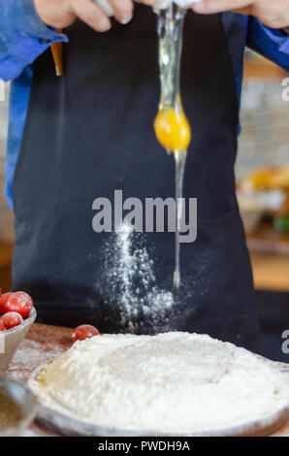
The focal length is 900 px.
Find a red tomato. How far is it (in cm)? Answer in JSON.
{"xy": [84, 333], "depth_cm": 105.2}
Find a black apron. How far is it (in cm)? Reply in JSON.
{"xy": [132, 160], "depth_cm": 114.9}
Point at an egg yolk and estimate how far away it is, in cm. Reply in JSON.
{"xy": [173, 129], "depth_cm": 91.9}
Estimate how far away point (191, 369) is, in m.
0.879
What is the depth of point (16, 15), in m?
1.033
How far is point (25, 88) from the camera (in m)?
1.205
